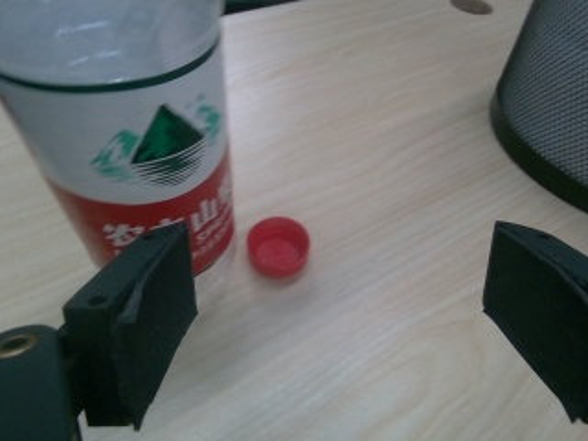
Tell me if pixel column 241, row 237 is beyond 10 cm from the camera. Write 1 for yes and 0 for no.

1

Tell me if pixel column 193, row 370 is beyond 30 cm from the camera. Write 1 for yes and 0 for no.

0

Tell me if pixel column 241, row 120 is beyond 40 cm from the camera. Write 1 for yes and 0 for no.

0

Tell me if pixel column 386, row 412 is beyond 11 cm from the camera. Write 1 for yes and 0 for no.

1

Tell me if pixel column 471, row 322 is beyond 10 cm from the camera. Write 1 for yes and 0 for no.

1

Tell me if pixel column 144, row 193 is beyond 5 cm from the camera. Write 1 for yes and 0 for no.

1

